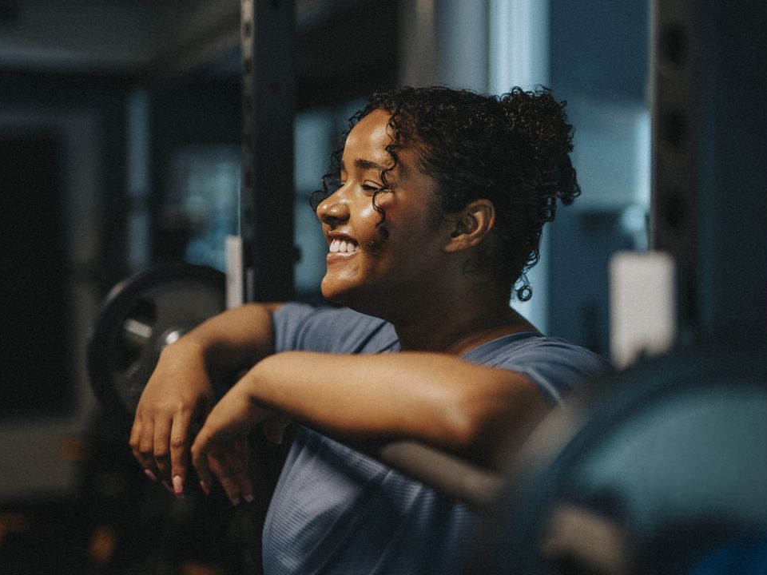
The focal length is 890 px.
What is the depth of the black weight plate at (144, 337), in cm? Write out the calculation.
Edges: (222, 272), (102, 407)
Physical size ≈ 28.4 cm
Size in pixels = √((222 - 102)² + (407 - 272)²) = 181 px
Depth = focal length · physical size / size in pixels = 890 · 28.4 / 181 = 139.6 cm
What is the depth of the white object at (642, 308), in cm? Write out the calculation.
Edges: (625, 251), (627, 365)
Physical size ≈ 7.4 cm
Size in pixels = √((627 - 625)² + (365 - 251)²) = 114 px
Depth = focal length · physical size / size in pixels = 890 · 7.4 / 114 = 57.8 cm
